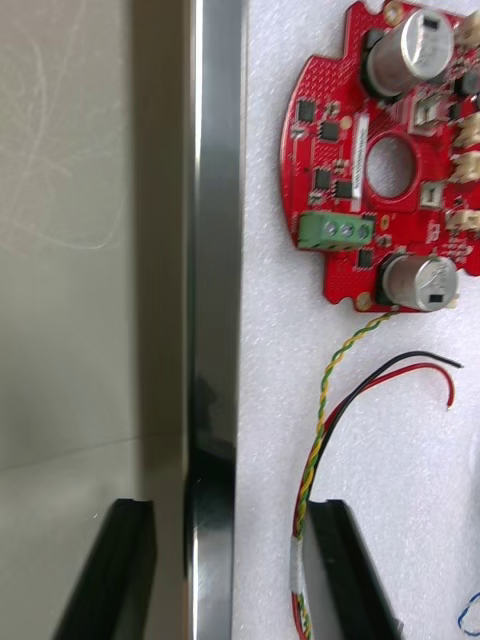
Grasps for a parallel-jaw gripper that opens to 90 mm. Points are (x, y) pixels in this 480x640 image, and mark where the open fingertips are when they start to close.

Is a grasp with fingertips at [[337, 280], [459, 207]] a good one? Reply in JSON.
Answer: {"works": false, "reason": "slips"}

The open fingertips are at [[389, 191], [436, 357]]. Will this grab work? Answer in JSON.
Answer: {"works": true}

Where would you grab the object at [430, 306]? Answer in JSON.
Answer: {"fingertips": [[407, 339], [418, 222]]}

